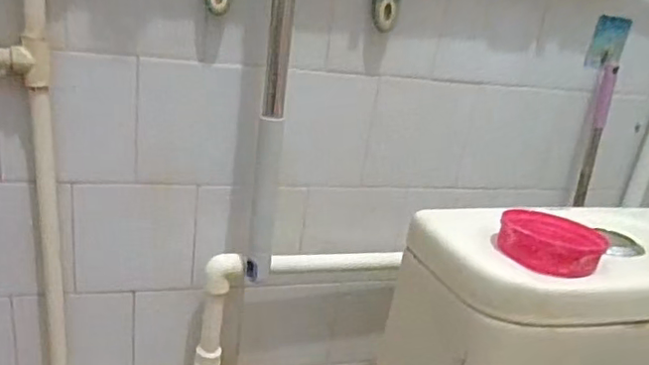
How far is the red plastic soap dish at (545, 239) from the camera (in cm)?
55.0
